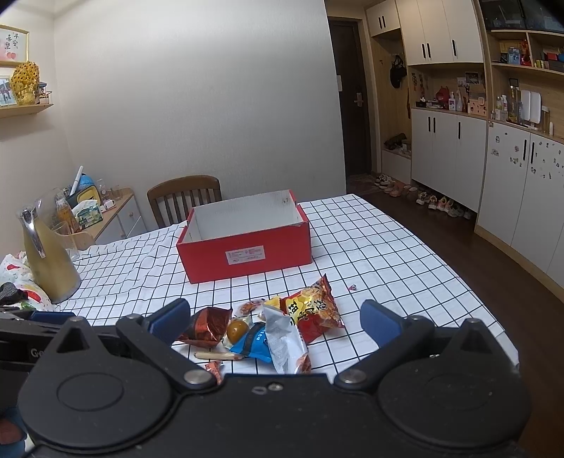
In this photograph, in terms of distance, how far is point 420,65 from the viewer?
1823 millimetres

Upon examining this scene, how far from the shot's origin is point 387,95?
104.82 inches

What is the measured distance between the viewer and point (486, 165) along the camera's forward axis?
1496 mm

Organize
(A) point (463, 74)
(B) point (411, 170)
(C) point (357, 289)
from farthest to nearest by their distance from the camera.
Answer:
1. (B) point (411, 170)
2. (A) point (463, 74)
3. (C) point (357, 289)

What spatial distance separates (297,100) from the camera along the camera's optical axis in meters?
1.312

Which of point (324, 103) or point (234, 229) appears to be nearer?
point (234, 229)

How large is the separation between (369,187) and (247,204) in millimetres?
2599

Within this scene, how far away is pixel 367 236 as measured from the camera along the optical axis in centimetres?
64.3

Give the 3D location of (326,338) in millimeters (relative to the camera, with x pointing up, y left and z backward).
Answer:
(-158, -80, -396)

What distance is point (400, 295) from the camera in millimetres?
446

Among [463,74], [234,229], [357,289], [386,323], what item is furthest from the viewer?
[463,74]

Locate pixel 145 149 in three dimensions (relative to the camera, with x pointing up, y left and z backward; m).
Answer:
(0.499, 0.723, -1.259)

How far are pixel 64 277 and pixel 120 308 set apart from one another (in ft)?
0.811

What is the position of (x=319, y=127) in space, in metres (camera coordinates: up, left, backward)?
(0.653, -0.250, -1.406)

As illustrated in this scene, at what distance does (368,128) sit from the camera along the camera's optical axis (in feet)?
9.899

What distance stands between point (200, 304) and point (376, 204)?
241.0 cm

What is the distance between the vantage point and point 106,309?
517 mm

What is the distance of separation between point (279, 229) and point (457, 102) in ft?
8.399

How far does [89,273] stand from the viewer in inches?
26.12

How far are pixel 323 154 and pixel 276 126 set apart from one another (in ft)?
1.081

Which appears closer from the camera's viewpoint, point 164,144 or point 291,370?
point 291,370

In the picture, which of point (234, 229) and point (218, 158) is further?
point (218, 158)

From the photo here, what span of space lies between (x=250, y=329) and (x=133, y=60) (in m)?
1.463
